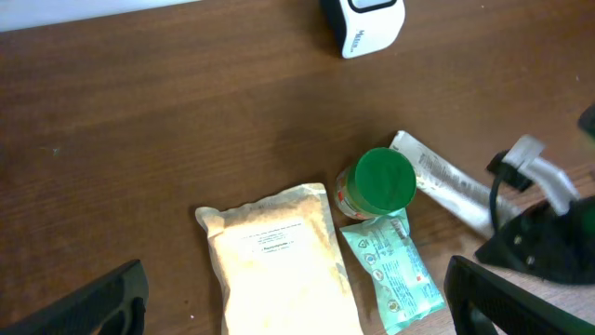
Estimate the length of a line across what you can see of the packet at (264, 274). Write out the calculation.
Real span ≈ 13.3 cm
Opposite edges: (221, 284), (341, 257)
Apparent span = √((341 − 221)² + (284 − 257)²) = 123 px
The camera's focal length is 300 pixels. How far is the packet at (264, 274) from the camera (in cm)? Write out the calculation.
Distance from the camera = focal length × real span ÷ apparent span = 300 × 13.3 ÷ 123 = 32.4 cm
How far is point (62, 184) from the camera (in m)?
0.331
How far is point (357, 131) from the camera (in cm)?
40.4
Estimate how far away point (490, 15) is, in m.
0.500
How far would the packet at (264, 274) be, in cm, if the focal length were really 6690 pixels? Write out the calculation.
Distance from the camera = focal length × real span ÷ apparent span = 6690 × 13.3 ÷ 123 = 723.4 cm
